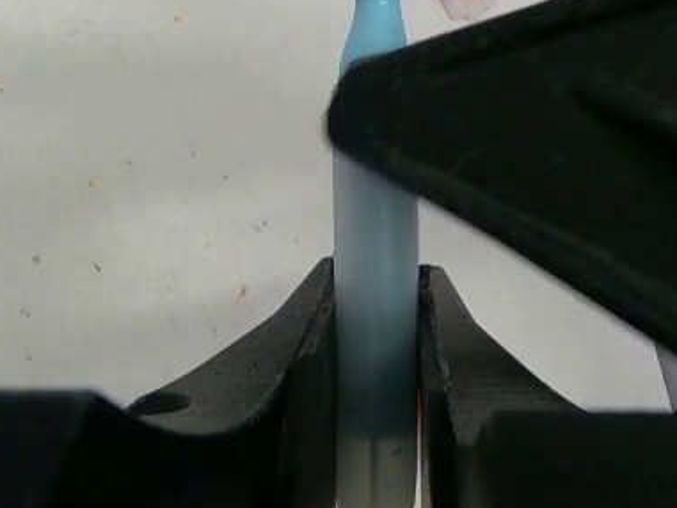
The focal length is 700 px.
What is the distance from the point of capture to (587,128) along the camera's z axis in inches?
3.33

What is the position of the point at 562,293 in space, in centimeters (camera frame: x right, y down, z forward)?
(20.0, 3.6, 60.8)

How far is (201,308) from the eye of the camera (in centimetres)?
35.5

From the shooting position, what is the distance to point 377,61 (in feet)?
0.306

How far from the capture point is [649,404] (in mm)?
688

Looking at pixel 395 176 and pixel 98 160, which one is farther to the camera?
pixel 98 160

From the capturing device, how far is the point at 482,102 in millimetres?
89

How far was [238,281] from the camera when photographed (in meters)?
0.372

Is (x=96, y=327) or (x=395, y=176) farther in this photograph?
(x=96, y=327)

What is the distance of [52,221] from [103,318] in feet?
0.157

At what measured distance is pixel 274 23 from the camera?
425 mm

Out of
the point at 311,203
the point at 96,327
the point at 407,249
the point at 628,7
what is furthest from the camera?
the point at 311,203

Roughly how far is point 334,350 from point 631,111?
5.0 centimetres

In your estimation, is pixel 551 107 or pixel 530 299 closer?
pixel 551 107

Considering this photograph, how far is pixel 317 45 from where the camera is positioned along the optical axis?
44.9 cm

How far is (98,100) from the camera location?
336mm

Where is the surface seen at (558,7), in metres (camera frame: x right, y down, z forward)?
(0.027, -0.031, 0.082)

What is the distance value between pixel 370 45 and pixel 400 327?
45 mm

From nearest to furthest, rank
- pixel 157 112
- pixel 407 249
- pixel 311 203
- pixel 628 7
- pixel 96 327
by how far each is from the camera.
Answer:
pixel 628 7
pixel 407 249
pixel 96 327
pixel 157 112
pixel 311 203

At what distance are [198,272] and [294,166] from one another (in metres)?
0.095

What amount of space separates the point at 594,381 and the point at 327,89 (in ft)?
1.205

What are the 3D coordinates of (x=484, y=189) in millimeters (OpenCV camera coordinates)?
(19, -9, 90)
